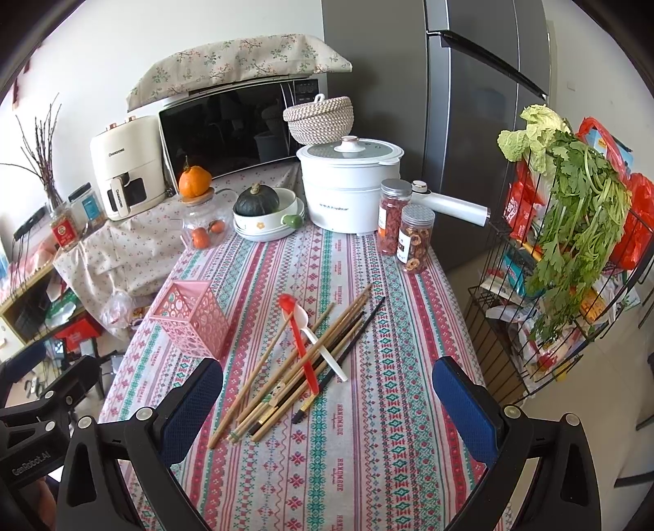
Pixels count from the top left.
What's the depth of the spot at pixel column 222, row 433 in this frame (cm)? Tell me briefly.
The spot at pixel column 222, row 433 sits 26.1 cm from the camera.
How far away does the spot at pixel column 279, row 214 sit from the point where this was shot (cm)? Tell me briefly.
The camera is separated from the spot at pixel column 279, row 214 by 50.3 cm.
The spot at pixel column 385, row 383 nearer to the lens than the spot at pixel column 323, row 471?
no
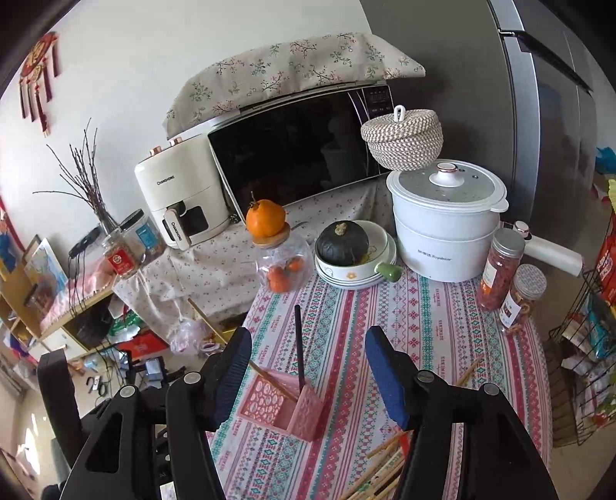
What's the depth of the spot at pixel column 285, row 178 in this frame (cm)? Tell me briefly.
The spot at pixel column 285, row 178 sits 53.3 cm from the camera.
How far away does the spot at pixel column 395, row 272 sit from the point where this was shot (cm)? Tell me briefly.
The camera is separated from the spot at pixel column 395, row 272 by 38.9 cm.
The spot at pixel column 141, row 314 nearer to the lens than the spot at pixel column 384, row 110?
no
